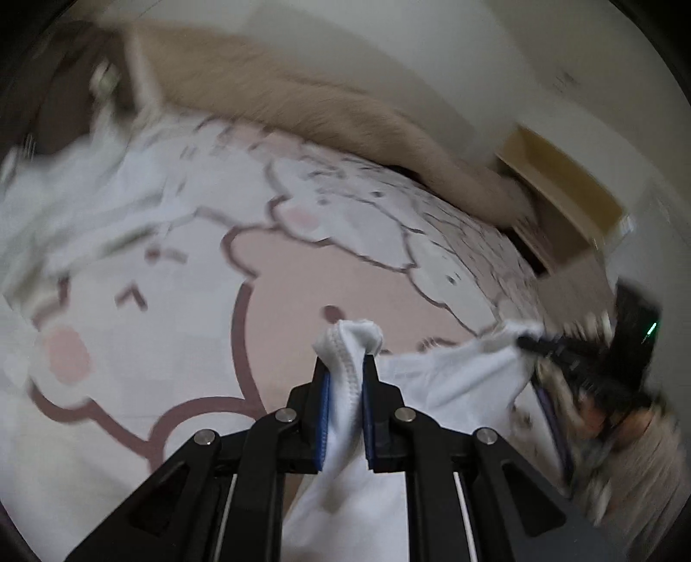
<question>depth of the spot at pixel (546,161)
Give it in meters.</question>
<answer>1.09 meters.</answer>
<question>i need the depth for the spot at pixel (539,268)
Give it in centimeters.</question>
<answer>104 centimeters.</answer>
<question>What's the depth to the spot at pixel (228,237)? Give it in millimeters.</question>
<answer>253 millimeters.</answer>
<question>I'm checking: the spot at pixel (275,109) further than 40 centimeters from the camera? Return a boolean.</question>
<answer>True</answer>
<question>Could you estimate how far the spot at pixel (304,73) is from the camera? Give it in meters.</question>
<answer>0.53 meters.</answer>
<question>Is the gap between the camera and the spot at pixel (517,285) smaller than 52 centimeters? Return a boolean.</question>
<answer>False</answer>
